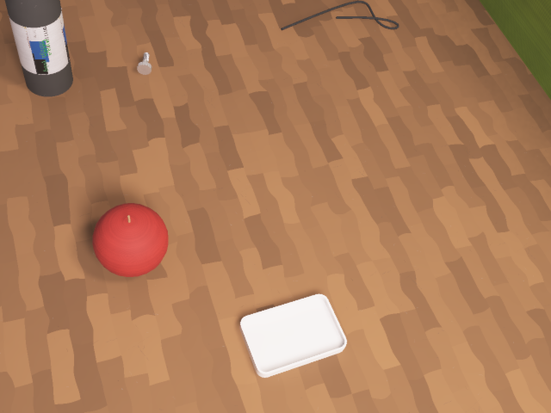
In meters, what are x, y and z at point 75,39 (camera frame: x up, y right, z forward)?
(0.234, -0.279, 0.917)

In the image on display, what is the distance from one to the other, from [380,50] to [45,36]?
0.480 meters

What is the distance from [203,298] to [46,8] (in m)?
0.373

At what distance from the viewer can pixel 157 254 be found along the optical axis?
27.15 inches

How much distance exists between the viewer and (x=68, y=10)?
0.947 metres

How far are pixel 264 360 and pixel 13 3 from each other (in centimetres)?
48.2

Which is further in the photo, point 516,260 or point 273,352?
point 516,260

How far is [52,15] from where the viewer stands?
0.760 m

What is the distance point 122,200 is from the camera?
2.555ft

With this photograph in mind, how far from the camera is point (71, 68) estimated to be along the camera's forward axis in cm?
85.5

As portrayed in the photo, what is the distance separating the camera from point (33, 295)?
69.8 centimetres

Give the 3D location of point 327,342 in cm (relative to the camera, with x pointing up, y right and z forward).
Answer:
(-14.7, 5.6, 70.9)

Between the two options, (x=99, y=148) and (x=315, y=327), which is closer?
(x=315, y=327)

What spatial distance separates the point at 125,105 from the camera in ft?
2.827

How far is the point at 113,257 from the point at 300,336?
0.216 meters

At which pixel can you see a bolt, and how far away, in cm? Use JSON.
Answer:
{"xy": [145, 65], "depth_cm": 88.2}

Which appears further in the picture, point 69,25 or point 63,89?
point 69,25

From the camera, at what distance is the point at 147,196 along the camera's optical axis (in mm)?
787
